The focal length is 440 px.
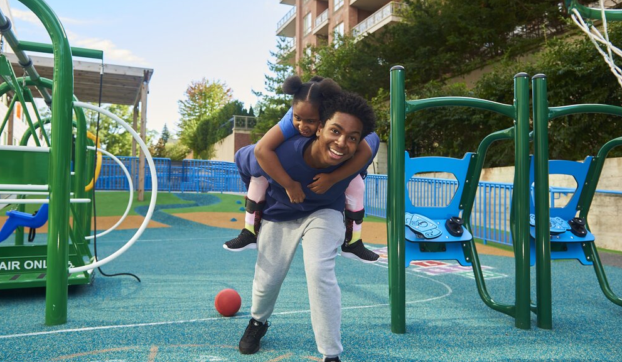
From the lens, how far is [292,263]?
20.9ft

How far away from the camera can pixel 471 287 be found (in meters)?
4.80

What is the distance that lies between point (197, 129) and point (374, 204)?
34.1 m

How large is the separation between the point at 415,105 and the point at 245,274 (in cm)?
320

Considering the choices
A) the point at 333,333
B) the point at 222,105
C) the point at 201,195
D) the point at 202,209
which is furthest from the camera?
the point at 222,105

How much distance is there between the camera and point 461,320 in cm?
351

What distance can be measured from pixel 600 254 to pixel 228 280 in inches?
253

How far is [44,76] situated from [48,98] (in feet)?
28.8

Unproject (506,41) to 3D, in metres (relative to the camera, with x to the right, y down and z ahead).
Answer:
(7.32, -5.25, 16.69)

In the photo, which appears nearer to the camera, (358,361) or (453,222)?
(358,361)

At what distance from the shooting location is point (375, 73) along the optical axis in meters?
20.6

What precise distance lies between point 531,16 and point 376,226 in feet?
34.1

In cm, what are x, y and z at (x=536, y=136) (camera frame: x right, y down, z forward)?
(172, -34, 341)

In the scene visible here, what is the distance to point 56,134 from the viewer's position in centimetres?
303

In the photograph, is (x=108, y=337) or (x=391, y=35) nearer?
(x=108, y=337)

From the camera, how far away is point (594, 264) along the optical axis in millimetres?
4002

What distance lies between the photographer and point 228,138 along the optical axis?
3695 centimetres

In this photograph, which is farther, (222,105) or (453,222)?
(222,105)

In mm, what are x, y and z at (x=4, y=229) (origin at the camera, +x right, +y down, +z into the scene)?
(-3894, 609, 5479)

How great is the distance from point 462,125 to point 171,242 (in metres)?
10.1

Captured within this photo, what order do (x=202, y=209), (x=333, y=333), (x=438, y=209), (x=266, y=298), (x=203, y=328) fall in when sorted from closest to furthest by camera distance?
(x=333, y=333)
(x=266, y=298)
(x=203, y=328)
(x=438, y=209)
(x=202, y=209)

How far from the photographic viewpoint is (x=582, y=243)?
13.1 feet

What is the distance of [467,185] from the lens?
383cm
